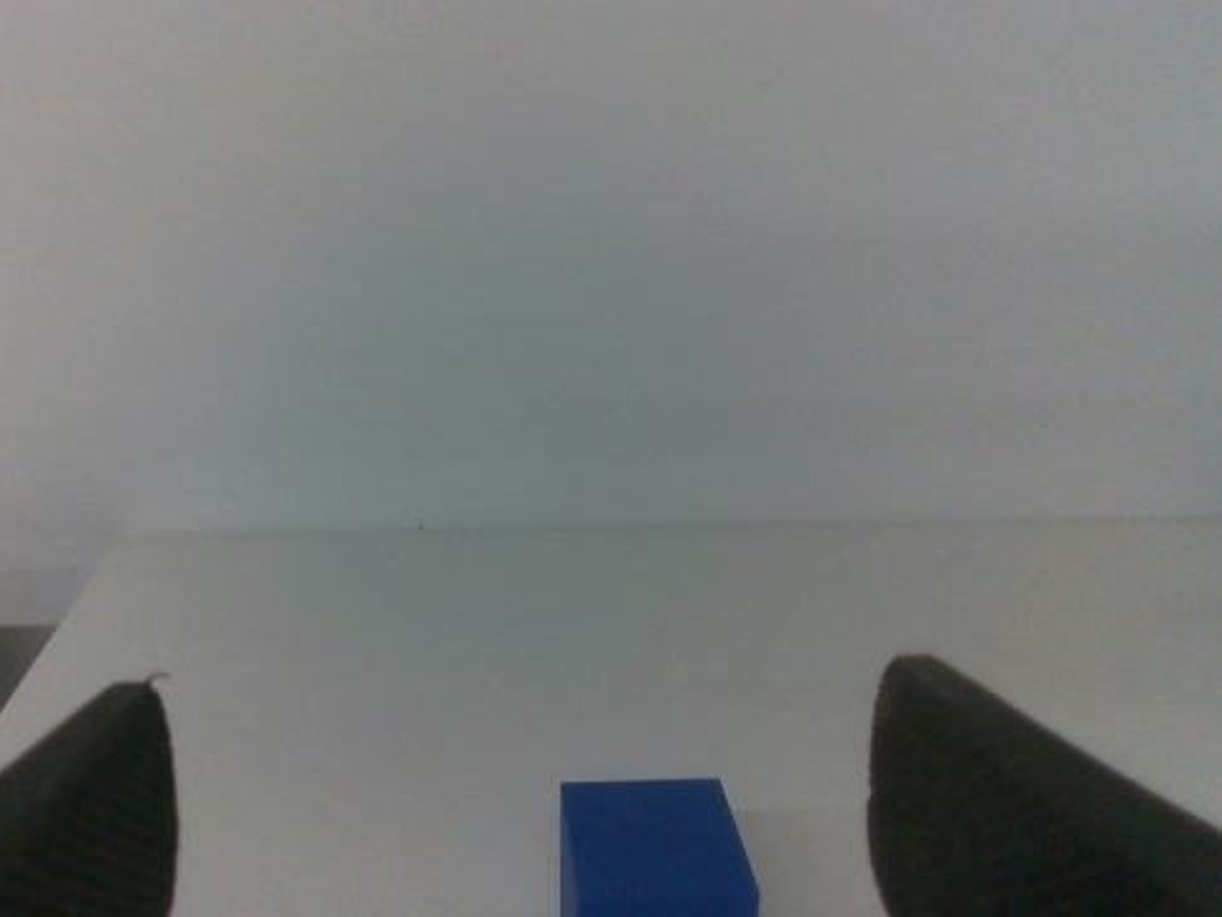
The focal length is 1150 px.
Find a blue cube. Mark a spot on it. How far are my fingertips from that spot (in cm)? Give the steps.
Where the fingertips would meet: pixel (521, 759), depth ~ 11.9 cm
Blue cube: pixel (658, 849), depth ~ 33.5 cm
Forward = object depth - fingertip depth = 33.5 - 11.9 = 21.6 cm
Right of the fingertips ~ 4.7 cm
Down from the fingertips ~ 8.2 cm
Distance = sqrt(forward**2 + right**2 + down**2) = sqrt(21.6**2 + 4.7**2 + 8.2**2) = 23.6 cm
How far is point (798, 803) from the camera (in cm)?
43.2
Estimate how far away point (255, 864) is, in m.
0.407
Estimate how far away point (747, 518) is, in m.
0.652
